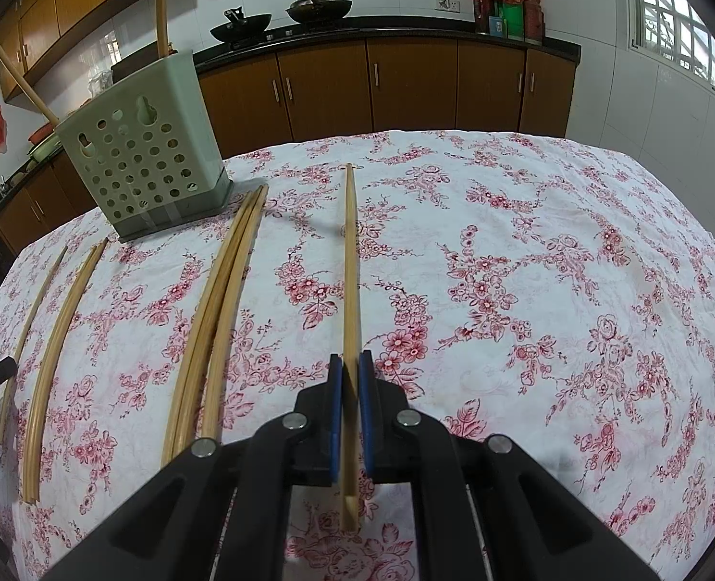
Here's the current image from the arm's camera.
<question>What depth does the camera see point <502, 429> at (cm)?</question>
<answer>10.3 centimeters.</answer>
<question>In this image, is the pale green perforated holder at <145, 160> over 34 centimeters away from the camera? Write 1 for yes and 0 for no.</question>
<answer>0</answer>
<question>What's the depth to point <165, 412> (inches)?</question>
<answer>4.6 inches.</answer>
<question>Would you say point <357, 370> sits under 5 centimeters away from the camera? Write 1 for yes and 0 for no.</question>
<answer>0</answer>
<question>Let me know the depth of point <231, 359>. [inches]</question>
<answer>5.3 inches.</answer>
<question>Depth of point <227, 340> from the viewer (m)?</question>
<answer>0.141 meters.</answer>
